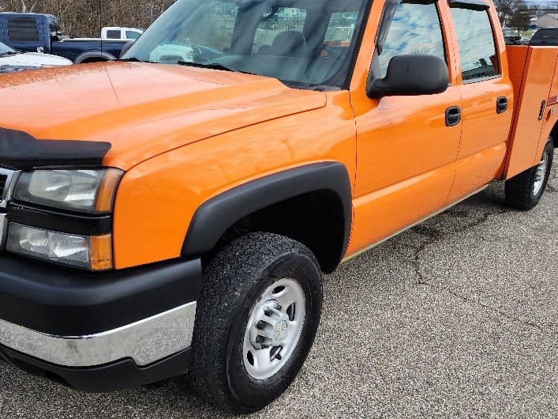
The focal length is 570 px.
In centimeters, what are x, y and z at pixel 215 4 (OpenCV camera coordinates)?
(-37, -119, 335)

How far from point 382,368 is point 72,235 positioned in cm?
173

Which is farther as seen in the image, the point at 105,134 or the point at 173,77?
the point at 173,77

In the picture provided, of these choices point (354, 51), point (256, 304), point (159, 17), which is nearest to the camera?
point (256, 304)

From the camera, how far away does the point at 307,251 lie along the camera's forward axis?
2424mm

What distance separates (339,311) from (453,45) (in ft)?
5.76

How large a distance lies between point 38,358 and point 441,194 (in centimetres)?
264

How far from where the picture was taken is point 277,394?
2.46 metres

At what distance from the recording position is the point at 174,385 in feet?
8.46

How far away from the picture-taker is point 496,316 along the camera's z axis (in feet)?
11.2

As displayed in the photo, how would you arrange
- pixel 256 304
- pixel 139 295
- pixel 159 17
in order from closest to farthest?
1. pixel 139 295
2. pixel 256 304
3. pixel 159 17

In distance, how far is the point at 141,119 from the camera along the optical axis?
1.97 meters

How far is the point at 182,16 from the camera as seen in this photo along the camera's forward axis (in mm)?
3450

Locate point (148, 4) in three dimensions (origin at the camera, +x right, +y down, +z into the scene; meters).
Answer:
(-6.16, -9.64, 27.01)

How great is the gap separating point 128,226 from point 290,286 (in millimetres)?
916

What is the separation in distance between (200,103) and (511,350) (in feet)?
6.93

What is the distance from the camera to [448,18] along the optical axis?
11.6ft

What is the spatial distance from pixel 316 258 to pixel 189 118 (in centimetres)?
104

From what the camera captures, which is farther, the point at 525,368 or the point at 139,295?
the point at 525,368

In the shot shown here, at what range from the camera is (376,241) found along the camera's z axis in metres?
3.17

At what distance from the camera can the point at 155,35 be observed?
3.45 m

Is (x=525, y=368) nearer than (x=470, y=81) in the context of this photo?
Yes

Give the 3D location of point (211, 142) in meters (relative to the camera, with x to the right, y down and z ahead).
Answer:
(-0.24, -0.23, 2.01)
